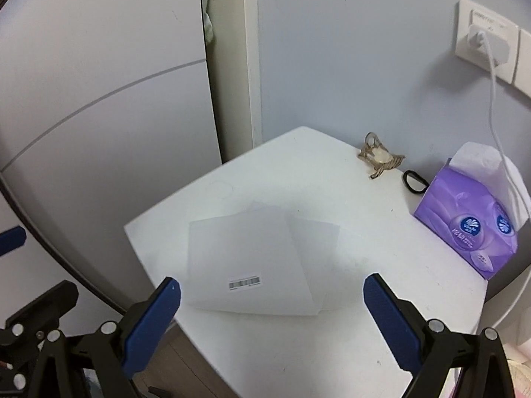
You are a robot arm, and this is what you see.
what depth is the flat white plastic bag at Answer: 25 centimetres
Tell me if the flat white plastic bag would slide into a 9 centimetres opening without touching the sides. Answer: No
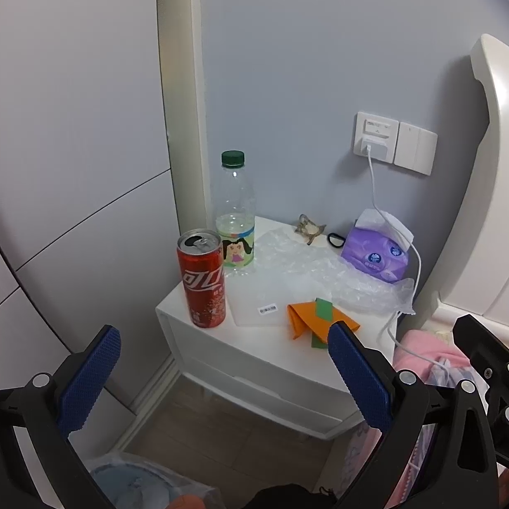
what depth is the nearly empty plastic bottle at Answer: 38 centimetres
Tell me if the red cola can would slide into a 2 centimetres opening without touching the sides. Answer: No
